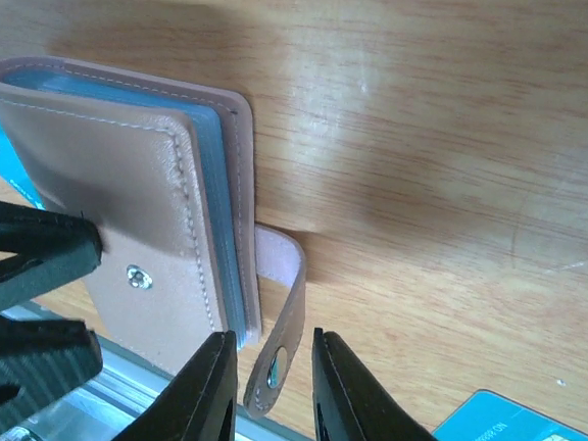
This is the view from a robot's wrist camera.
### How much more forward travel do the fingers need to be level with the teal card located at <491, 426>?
Roughly 15 mm

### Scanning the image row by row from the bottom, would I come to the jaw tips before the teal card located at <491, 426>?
No

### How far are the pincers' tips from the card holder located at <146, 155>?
Roughly 55 mm

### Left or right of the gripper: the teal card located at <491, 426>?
Right

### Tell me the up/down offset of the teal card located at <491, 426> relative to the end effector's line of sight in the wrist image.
Down by 48 mm

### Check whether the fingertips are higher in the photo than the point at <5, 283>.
No

